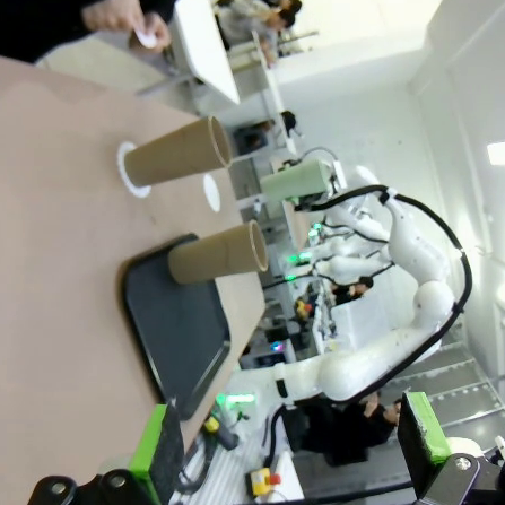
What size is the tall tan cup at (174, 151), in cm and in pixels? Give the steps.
Physical span ≈ 17.3 cm
Edge pixels: (124, 163), (227, 140)
Apparent span = √((227 - 124)² + (163 - 140)²) = 106 px
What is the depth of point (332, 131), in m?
5.14
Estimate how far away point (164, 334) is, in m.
0.63
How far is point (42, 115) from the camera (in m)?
0.45
